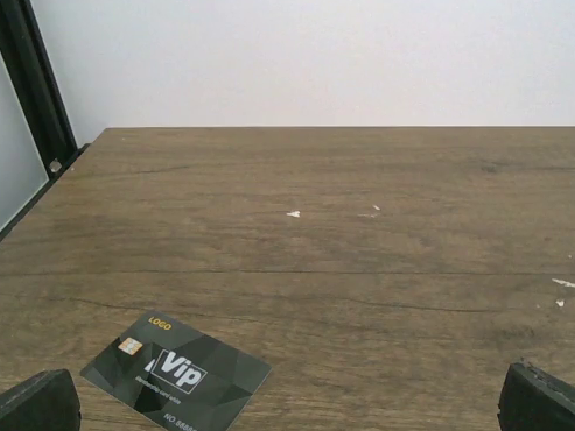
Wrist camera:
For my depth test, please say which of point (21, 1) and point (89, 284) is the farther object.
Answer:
point (21, 1)
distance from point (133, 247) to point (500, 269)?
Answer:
About 9.7 inches apart.
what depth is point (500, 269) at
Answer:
Depth: 11.3 inches.
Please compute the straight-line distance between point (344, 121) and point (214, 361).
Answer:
Approximately 12.4 inches.
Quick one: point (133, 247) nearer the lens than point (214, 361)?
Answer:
No
